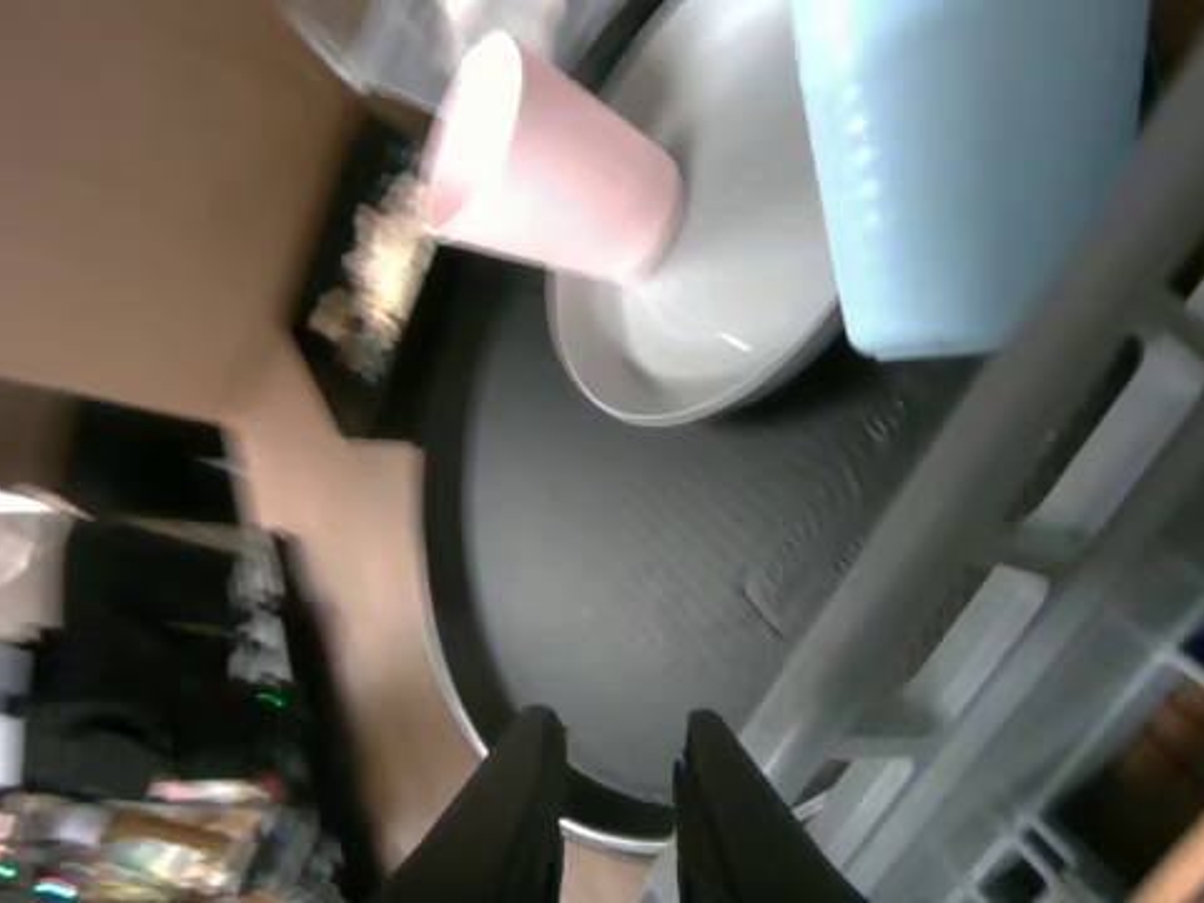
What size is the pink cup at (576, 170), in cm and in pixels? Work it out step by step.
Real size ~ 10.4 cm
Edge pixels: (437, 124), (680, 205)
Size in pixels = sqrt((680 - 437)**2 + (205 - 124)**2) = 256 px
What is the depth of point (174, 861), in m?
0.48
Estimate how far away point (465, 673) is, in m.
0.38
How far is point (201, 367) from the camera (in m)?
0.91
